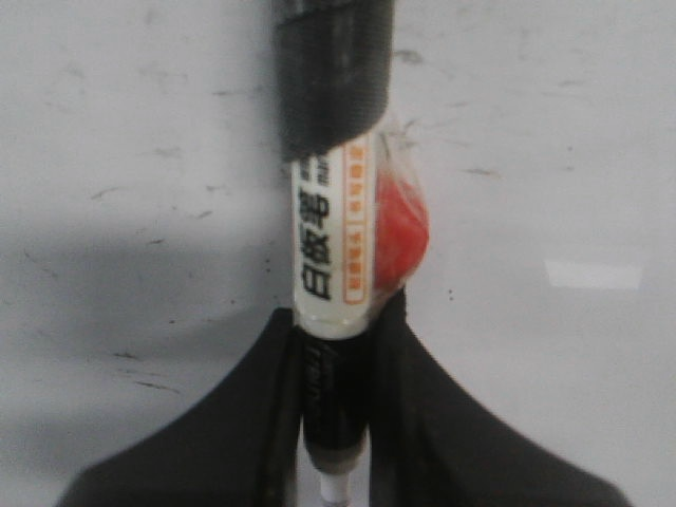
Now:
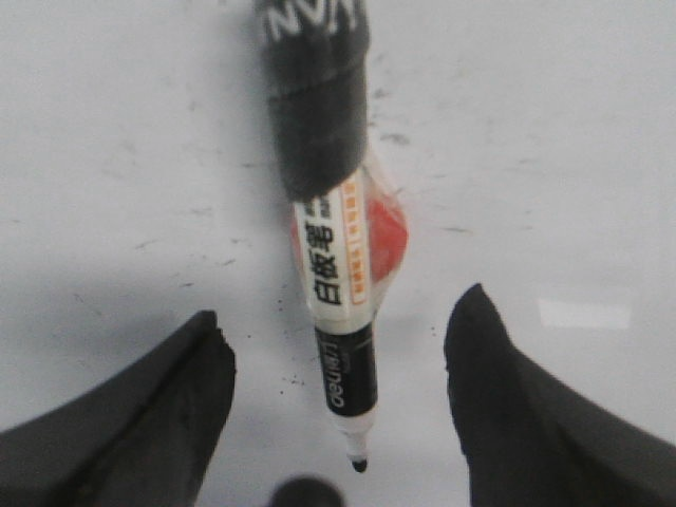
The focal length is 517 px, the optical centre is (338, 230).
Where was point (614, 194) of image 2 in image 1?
[671, 126]
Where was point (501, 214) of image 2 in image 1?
[532, 153]
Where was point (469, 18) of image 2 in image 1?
out of view
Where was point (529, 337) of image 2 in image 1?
[556, 299]
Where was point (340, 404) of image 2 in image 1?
moved
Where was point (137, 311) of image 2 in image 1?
[100, 273]
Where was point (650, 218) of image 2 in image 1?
out of view
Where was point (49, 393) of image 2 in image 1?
[7, 366]
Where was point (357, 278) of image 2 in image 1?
moved
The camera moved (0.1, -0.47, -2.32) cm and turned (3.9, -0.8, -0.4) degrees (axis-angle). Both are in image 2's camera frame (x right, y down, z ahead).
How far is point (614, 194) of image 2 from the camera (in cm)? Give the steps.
Same point in image 1: (671, 126)
Lens distortion: small
Without the rotation = (671, 126) rotated by (-3.9, 0.8, 0.4) degrees = (678, 164)
Disparity in x = 678 - 614 = 64 px
Pixels from centre = 678 - 338 = 340 px
Depth = (focal length × move right - pixels from centre × move ahead) / disparity = (517 × 0.1 - 340 × (-2.32)) / 64 = (51.7 - (-788.8)) / 64 = 840.5 / 64 = 13.1 cm
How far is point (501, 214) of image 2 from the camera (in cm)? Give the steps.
Same point in image 1: (532, 153)
Lens distortion: small
Without the rotation = (532, 153) rotated by (-3.9, 0.8, 0.4) degrees = (539, 190)
Disparity in x = 539 - 501 = 38 px
Pixels from centre = 539 - 338 = 201 px
Depth = (focal length × move right - pixels from centre × move ahead) / disparity = (517 × 0.1 - 201 × (-2.32)) / 38 = (51.7 - (-466.32)) / 38 = 518.02 / 38 = 13.6 cm
